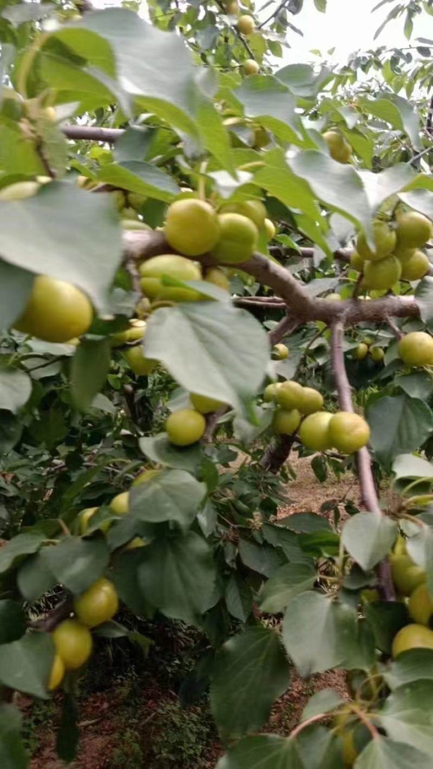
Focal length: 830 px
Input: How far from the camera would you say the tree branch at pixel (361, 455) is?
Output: 650 mm
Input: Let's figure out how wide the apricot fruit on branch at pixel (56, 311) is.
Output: 38 mm
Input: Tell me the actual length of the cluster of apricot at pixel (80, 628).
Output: 86 mm
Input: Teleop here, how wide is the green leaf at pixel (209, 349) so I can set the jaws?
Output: 67 mm
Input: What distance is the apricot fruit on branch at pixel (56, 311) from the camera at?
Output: 443 mm
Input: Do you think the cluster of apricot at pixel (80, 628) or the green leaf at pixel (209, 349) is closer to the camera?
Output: the green leaf
